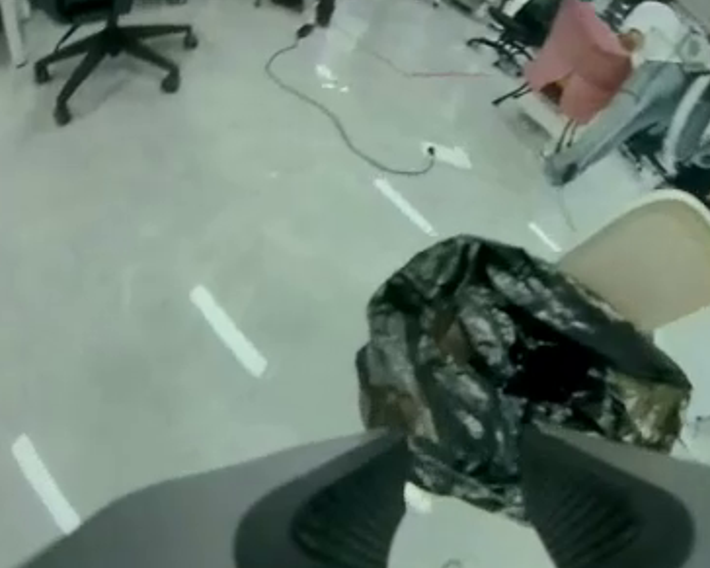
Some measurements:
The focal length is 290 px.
- Quick one: depth of the surface at (346, 151) in centimeters? Leave out the unit.
= 99.8
- I need to know if the surface at (188, 369) is closer than 30 centimetres to the camera. Return a boolean.
= false
- What is the depth value of the surface at (551, 137) in centimeters? Leave out the unit.
= 179.6
- Which lies at a shorter distance from the camera: the surface at (318, 84) or the surface at (552, 116)?
= surface at (318, 84)
- Order the surface at (433, 229) and the surface at (609, 307) by distance to the camera: which is closest?
= surface at (609, 307)
- How far are the surface at (433, 229) and the surface at (188, 369) from each other in centimeters? Leave out the unit.
= 75.8
- From the surface at (318, 84), how far is the surface at (609, 307) in centimeters? Leave out the unit.
= 135.7
